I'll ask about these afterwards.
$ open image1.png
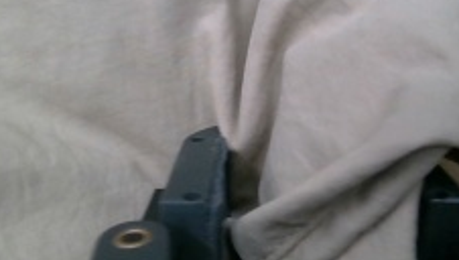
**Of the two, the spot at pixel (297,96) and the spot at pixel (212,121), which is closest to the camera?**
The spot at pixel (297,96).

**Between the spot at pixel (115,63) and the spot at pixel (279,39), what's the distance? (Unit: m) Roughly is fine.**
~0.05 m.

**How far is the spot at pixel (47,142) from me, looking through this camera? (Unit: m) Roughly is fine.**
~0.11 m.

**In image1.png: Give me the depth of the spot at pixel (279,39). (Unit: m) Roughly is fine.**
~0.09 m.

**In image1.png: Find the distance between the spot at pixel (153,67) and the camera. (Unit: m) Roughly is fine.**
~0.12 m.

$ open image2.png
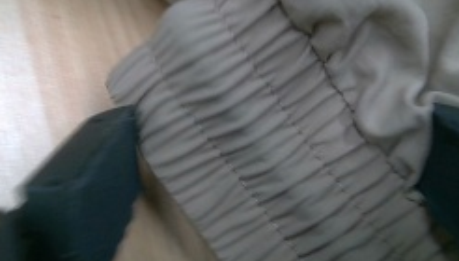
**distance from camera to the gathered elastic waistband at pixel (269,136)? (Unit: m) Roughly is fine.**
~0.09 m.

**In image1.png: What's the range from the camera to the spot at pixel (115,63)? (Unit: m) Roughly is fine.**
~0.12 m.

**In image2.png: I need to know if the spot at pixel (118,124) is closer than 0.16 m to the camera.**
Yes.

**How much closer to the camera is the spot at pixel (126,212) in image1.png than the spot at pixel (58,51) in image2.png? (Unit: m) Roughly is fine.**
0.03 m.

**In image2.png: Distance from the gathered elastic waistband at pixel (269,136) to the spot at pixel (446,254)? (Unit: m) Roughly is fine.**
~0.05 m.

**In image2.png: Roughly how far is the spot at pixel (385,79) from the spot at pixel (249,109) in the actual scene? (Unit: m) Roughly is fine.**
~0.03 m.

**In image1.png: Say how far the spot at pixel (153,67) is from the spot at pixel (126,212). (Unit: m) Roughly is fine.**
~0.04 m.

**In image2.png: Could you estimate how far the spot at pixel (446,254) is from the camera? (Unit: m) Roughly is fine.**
~0.09 m.

